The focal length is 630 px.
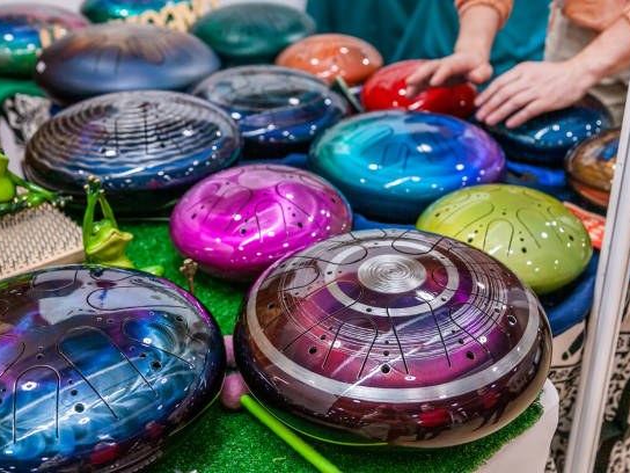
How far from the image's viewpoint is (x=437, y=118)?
123 cm

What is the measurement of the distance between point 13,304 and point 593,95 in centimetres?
119

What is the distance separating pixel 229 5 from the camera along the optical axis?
6.76 ft

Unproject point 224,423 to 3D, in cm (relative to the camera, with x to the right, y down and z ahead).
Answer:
(-11, 23, 77)

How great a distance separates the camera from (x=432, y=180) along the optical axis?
1097 mm

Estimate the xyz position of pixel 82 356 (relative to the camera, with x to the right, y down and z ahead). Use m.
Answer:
(-0.23, 0.12, 0.63)

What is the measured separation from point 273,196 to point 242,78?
1.81 ft

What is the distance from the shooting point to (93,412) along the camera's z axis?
1.96 feet

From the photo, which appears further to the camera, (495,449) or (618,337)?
(618,337)

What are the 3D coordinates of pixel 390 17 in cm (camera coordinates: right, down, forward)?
(29, -85, 245)

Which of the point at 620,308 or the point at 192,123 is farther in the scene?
the point at 192,123

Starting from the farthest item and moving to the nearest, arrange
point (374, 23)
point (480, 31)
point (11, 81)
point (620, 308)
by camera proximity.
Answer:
point (374, 23) → point (11, 81) → point (480, 31) → point (620, 308)

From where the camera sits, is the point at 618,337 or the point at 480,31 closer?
the point at 618,337

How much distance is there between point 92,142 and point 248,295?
1.71 feet

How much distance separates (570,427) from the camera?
110 centimetres

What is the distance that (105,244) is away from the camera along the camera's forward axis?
2.99 feet

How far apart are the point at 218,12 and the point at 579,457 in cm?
163

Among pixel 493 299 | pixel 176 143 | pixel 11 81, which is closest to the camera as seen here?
pixel 493 299

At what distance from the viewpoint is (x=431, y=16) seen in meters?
2.18

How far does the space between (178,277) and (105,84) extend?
63 centimetres

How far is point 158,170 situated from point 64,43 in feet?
2.28

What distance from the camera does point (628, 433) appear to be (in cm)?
122

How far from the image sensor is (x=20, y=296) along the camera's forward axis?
0.71m
